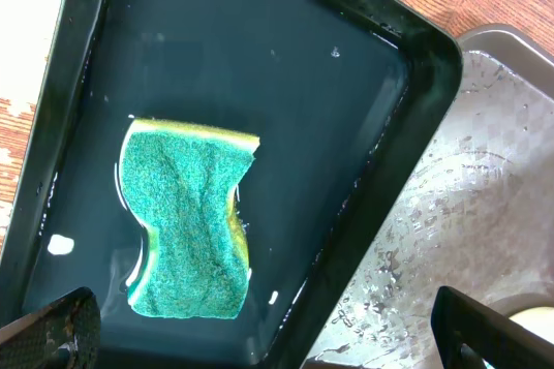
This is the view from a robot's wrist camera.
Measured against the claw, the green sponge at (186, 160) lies left.
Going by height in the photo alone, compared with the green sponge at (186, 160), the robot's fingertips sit lower.
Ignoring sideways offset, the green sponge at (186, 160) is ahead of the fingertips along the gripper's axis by 3 in.
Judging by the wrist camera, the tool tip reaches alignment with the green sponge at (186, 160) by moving up.
